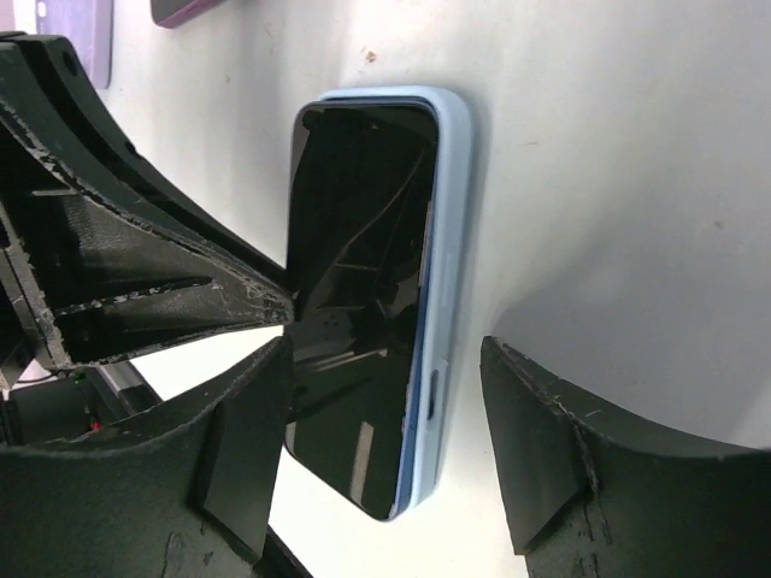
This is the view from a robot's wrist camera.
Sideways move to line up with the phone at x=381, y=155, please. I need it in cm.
Left by 0.2 cm

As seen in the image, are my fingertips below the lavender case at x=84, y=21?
Yes

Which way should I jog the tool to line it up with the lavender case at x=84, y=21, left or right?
Left

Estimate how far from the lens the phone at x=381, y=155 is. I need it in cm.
Around 15.1 cm

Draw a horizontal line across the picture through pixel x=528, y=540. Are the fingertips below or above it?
Above

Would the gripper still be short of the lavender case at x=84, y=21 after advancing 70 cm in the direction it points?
No

